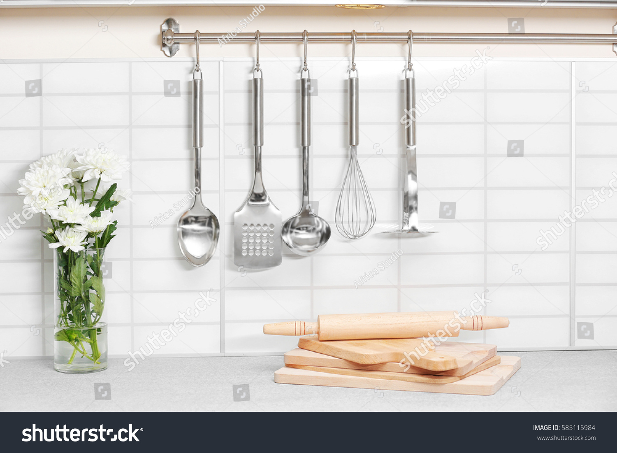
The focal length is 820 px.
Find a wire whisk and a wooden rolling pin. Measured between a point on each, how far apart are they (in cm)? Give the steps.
Wire whisk: pixel (353, 181), depth ~ 143.0 cm
Wooden rolling pin: pixel (386, 326), depth ~ 131.1 cm
Offset in the image plane ~ 24.1 cm
Depth offset = 143.0 - 131.1 = 11.9 cm
Straight-line distance = sqrt(offset in the image plane**2 + depth offset**2) = sqrt(24.1**2 + 11.9**2) = 26.9 cm
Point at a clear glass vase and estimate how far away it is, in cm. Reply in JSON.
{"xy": [80, 311], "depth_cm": 131.6}
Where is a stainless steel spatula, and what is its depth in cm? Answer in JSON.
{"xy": [257, 205], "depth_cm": 140.7}
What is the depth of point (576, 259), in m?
1.452
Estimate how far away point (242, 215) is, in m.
1.406
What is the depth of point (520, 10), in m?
1.442
